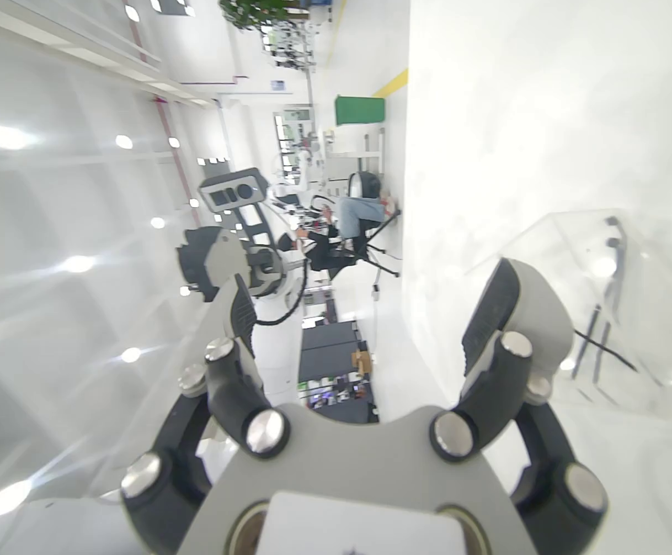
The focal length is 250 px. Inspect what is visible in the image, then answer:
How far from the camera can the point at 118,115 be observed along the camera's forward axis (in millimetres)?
5062

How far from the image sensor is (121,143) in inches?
201.21

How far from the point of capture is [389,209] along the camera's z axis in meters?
2.351

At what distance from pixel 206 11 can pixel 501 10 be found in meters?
7.459

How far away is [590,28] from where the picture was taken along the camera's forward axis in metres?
0.105

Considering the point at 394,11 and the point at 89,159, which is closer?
the point at 394,11

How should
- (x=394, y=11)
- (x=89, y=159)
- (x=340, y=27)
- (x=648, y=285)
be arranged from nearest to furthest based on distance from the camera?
1. (x=648, y=285)
2. (x=394, y=11)
3. (x=340, y=27)
4. (x=89, y=159)

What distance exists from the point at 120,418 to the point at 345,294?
449.6cm

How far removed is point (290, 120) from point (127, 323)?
5.426m

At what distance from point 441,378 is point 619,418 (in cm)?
21.9

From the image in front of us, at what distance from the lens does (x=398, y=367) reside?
2852 mm

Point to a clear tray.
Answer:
(545, 233)

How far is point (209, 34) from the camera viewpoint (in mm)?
5050

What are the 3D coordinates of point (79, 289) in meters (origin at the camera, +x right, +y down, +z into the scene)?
(-4.049, 0.152, 4.435)

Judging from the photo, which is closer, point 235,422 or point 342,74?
point 235,422

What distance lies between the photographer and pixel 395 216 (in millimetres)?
2248

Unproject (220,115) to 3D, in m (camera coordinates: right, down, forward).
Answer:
(-2.696, -3.877, 5.846)

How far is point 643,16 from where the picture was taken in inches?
3.30
